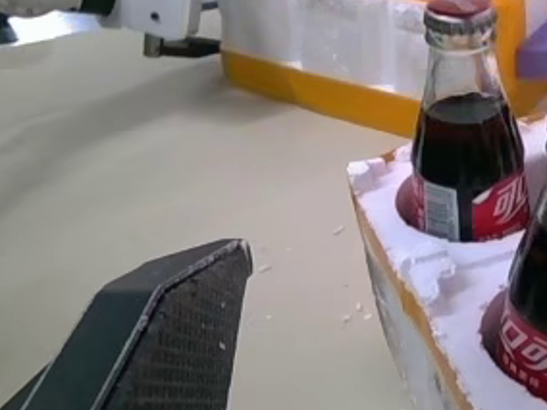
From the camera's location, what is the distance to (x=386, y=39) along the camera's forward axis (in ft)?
1.734

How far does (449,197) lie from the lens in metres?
0.300

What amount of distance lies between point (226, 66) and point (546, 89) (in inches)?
10.48

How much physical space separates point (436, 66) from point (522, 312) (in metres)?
0.108

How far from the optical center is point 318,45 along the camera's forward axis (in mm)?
570

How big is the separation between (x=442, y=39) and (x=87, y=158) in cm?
37.5

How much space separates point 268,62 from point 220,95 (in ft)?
0.198

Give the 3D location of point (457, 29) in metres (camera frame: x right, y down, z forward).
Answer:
(0.069, -0.066, 0.279)

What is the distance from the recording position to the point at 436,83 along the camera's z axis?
29.2 cm

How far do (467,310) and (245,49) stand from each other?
0.407 metres

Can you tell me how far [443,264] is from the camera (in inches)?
10.92

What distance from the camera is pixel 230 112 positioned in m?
0.631

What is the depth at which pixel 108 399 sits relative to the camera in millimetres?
66

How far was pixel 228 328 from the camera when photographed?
0.094 metres

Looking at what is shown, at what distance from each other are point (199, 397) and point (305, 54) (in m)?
0.521

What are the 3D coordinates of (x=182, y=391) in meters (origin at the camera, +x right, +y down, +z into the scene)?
(-0.009, 0.019, 0.079)

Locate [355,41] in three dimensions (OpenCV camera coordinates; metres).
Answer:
(0.060, -0.118, 0.546)

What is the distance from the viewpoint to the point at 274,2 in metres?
0.580
